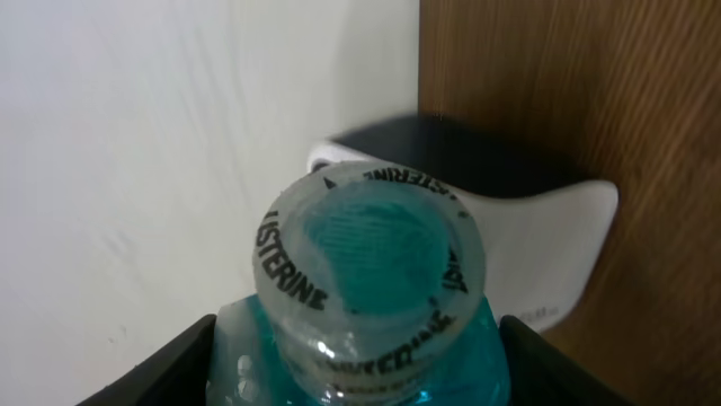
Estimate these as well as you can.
farther from viewpoint pixel (x=206, y=17) vs pixel (x=407, y=90) ... pixel (x=407, y=90)
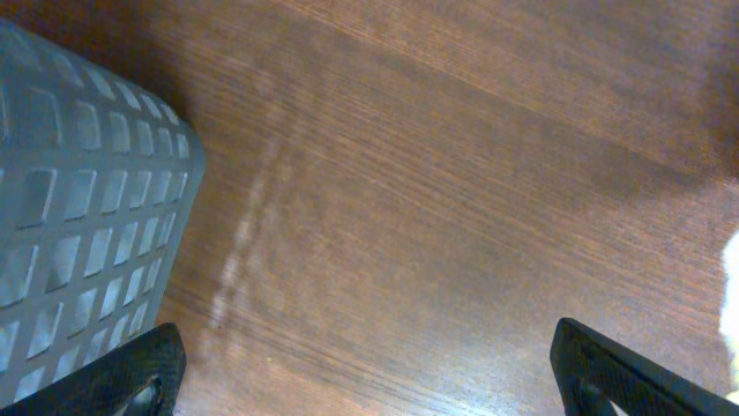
farther from viewpoint pixel (x=92, y=193) vs pixel (x=388, y=258) ... pixel (x=388, y=258)
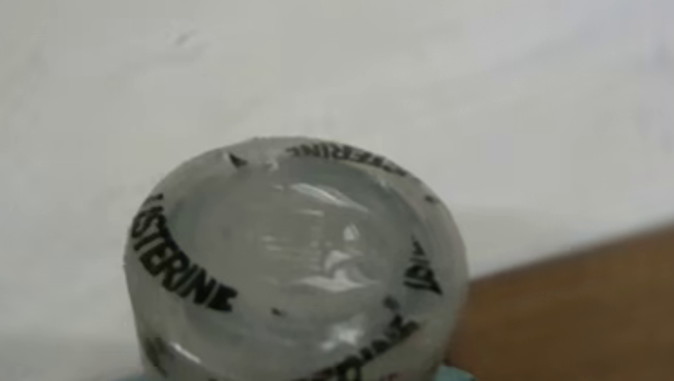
farther from viewpoint pixel (x=600, y=234) vs pixel (x=539, y=13) ... pixel (x=600, y=234)
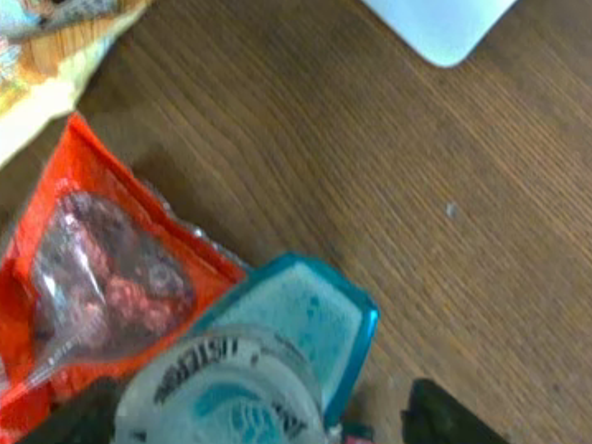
farther from viewpoint pixel (x=131, y=357) vs pixel (x=439, y=127) ... pixel (x=439, y=127)
